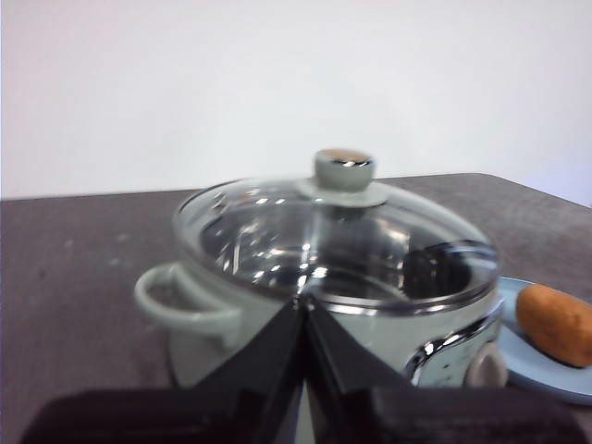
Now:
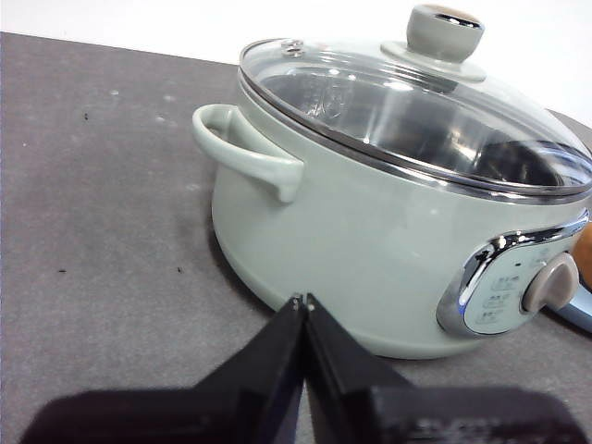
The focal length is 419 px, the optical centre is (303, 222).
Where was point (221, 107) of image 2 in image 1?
[162, 268]
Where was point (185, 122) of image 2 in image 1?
[140, 259]
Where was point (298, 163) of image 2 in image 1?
[235, 311]
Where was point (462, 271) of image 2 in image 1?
hidden
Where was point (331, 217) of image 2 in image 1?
hidden
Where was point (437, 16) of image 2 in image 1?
[334, 162]
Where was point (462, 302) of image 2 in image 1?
hidden
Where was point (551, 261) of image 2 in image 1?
[478, 352]
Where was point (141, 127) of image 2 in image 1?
[97, 274]
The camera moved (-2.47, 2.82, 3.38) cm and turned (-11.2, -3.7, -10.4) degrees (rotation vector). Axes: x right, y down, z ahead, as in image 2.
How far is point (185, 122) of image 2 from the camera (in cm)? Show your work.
In image 1: (140, 259)
Lens distortion: small
Without the rotation = (140, 259) rotated by (11.2, 3.7, 10.4) degrees = (173, 150)
Shift in y = 150 - 122 = 28 px
Pixels from centre = 150 - 222 = -72 px
Depth = (focal length * move down - pixels from centre * move ahead) / shift = (419 * 2.82 - (-72) * 3.38) / 28 = (1181.58 - (-243.36)) / 28 = 1424.94 / 28 = 50.9 cm
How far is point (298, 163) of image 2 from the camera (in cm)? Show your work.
In image 1: (235, 311)
Lens distortion: small
Without the rotation = (235, 311) rotated by (11.2, 3.7, 10.4) degrees = (256, 217)
Shift in y = 217 - 163 = 54 px
Pixels from centre = 217 - 222 = -5 px
Depth = (focal length * move down - pixels from centre * move ahead) / shift = (419 * 2.82 - (-5) * 3.38) / 54 = (1181.58 - (-16.9)) / 54 = 1198.48 / 54 = 22.2 cm
